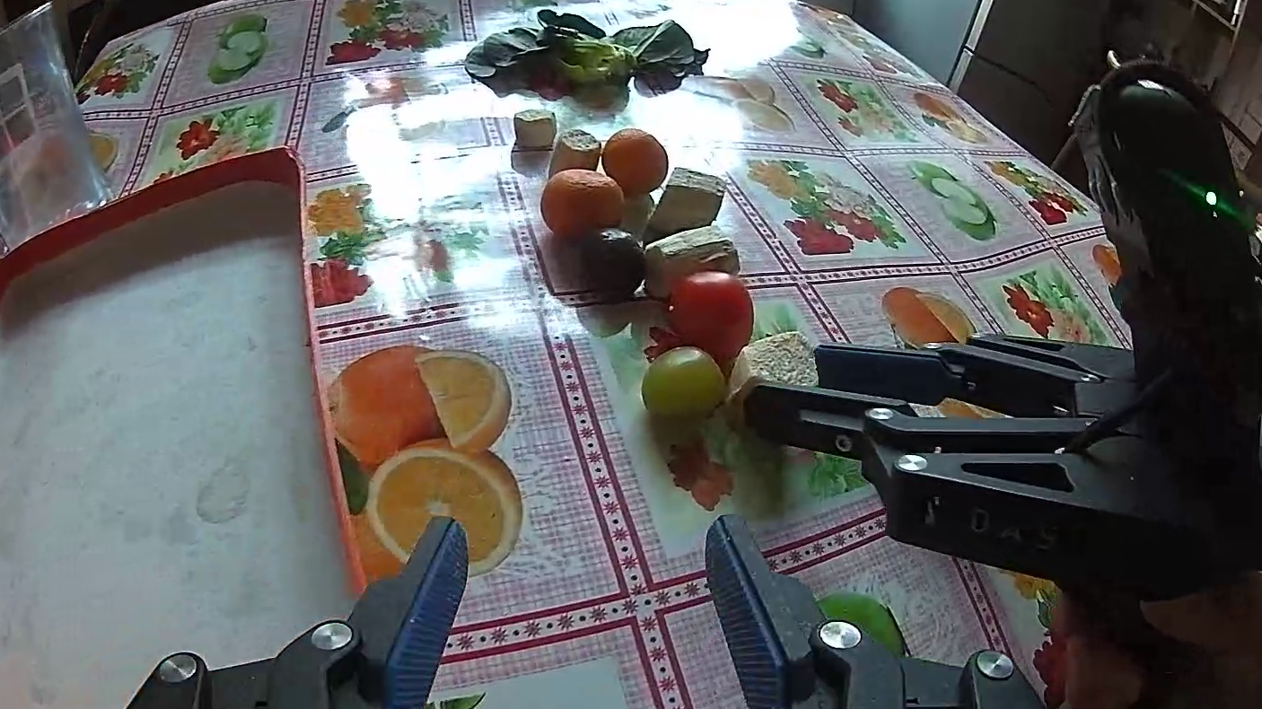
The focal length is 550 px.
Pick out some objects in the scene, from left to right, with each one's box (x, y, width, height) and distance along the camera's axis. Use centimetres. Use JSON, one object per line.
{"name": "orange fruit", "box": [328, 345, 114, 127], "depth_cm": 18.2}
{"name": "orange fruit", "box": [365, 442, 157, 132], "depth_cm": 16.7}
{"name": "orange fruit", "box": [416, 350, 95, 102], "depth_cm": 18.9}
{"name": "green leafy vegetable", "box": [465, 9, 244, 82], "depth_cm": 33.3}
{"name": "orange fruit", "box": [540, 170, 84, 67], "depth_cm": 22.3}
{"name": "dark purple round fruit", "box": [582, 229, 63, 69], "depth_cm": 21.4}
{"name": "orange fruit", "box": [602, 128, 68, 69], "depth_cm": 25.1}
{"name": "green tomato", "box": [641, 347, 85, 71], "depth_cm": 17.8}
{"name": "red tomato", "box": [669, 271, 85, 93], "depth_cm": 19.5}

